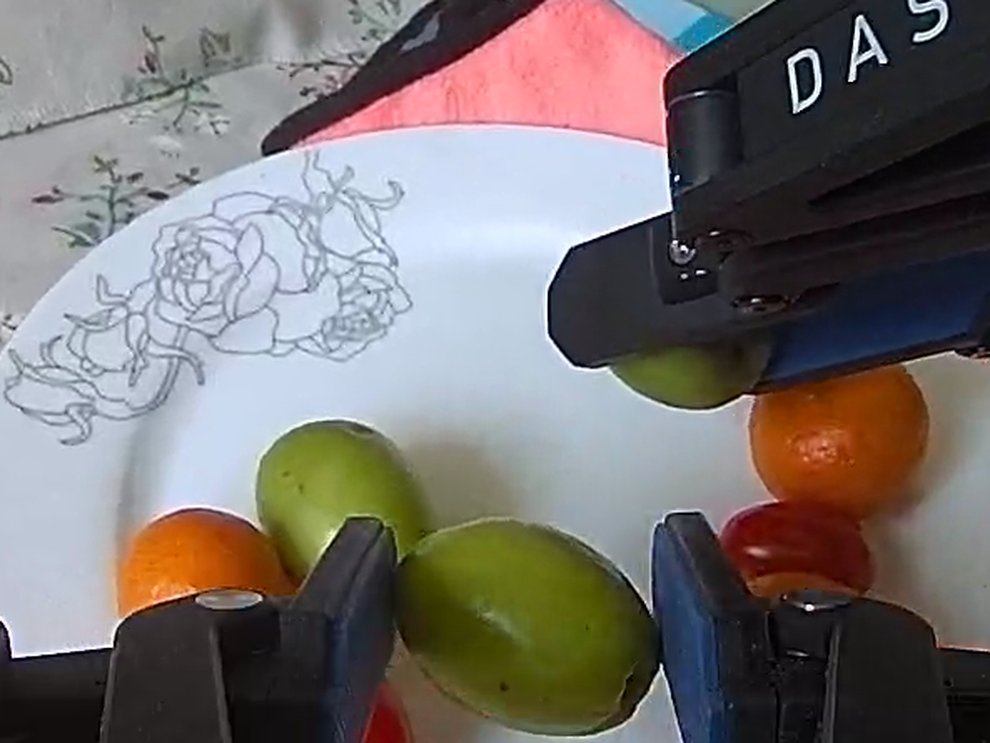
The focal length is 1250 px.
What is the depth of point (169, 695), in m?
0.085
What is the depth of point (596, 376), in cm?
25.0
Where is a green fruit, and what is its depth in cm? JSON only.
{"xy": [518, 618], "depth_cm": 13.3}
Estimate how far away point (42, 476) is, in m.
0.206
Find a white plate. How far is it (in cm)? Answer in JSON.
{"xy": [361, 277], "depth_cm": 26.3}
